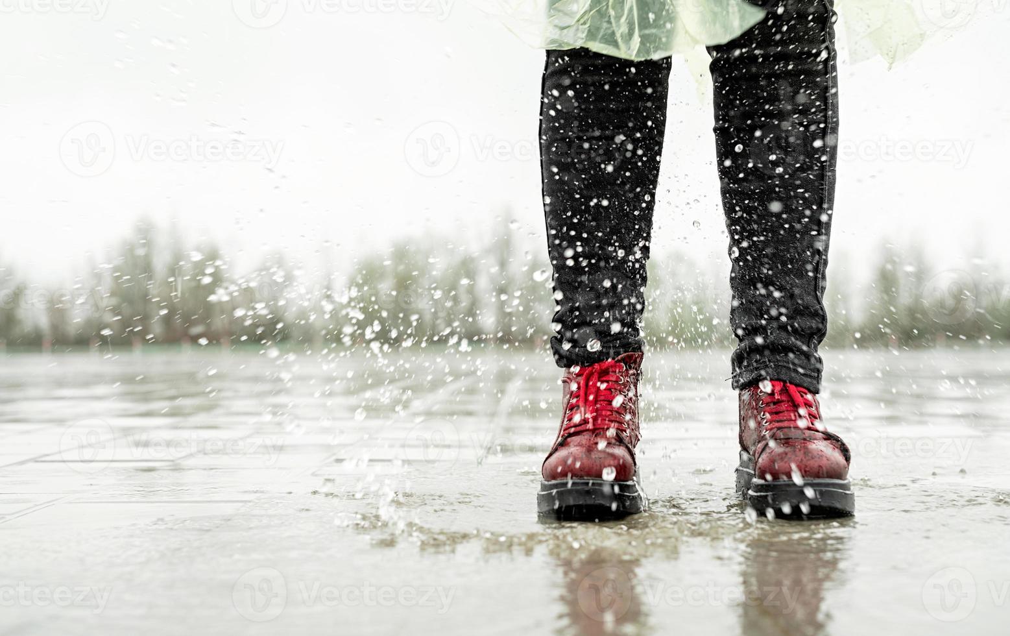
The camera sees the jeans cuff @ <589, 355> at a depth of 4.7 ft.
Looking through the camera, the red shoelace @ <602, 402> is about 4.7 ft away.
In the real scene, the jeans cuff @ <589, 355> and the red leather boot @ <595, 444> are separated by 0.4 ft, point to point.
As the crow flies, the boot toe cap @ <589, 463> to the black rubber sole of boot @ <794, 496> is 0.7 ft.
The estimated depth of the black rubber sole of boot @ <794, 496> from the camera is 4.4 ft.
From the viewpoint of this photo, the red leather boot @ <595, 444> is 4.5 ft away.
